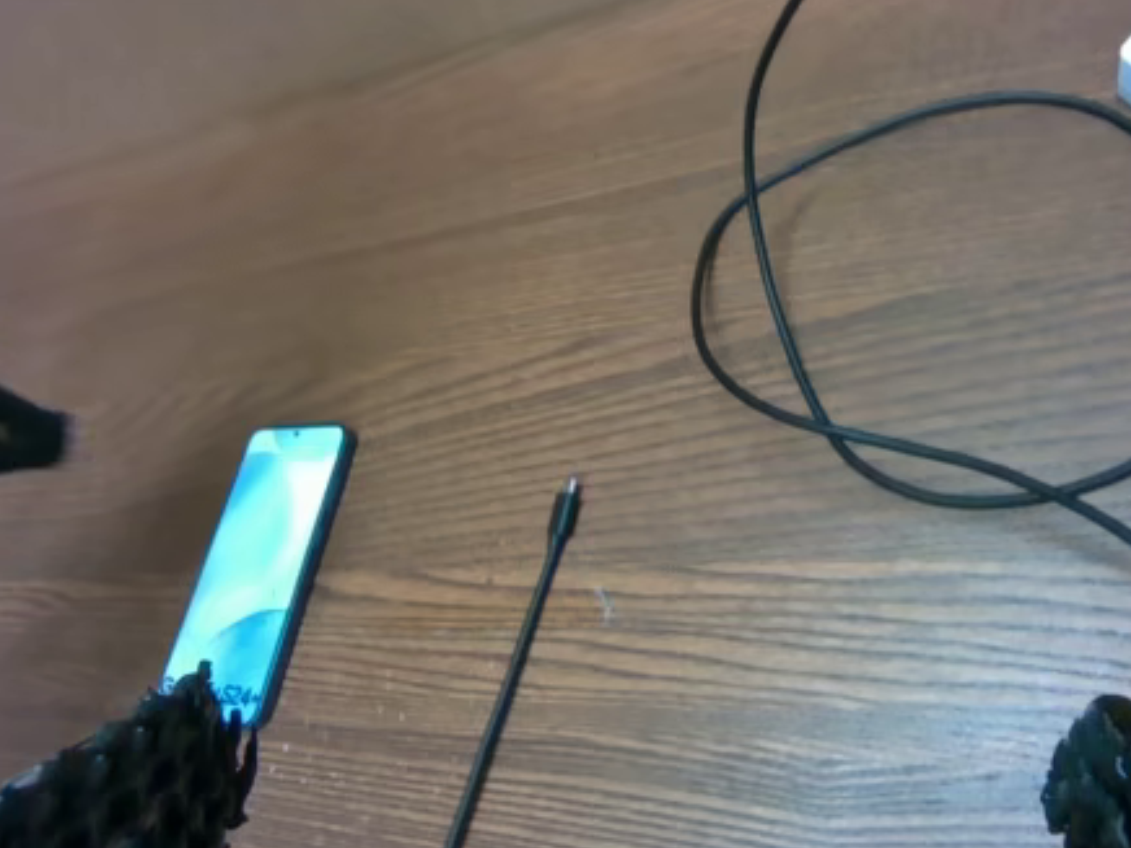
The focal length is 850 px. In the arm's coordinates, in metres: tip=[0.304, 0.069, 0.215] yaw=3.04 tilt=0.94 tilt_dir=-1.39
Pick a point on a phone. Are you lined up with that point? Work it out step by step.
Phone: pixel (247, 608)
Where the gripper would land if lowered vertically: (908, 810)
Error right in the picture ≈ -0.315 m
Error up in the picture ≈ 0.096 m
Picture right, in the arm's axes = (cos(yaw), sin(yaw)) = (cos(3.04), sin(3.04)) = (-0.995, 0.101)
Picture up, in the arm's axes = (-sin(yaw), cos(yaw)) = (-0.101, -0.995)
Move = error right × picture right + error up × picture up = -0.315 × (-0.995, 0.101) + 0.096 × (-0.101, -0.995) = (0.304, -0.127) m
Target = tip + move = (0.304, 0.069) + (0.304, -0.127) = (0.608, -0.058) m
Distance to move = √(0.304² + (-0.127)²) = 0.329 m
Lined up (within 0.02 m)? 0.329 ≥ 0.02, so no
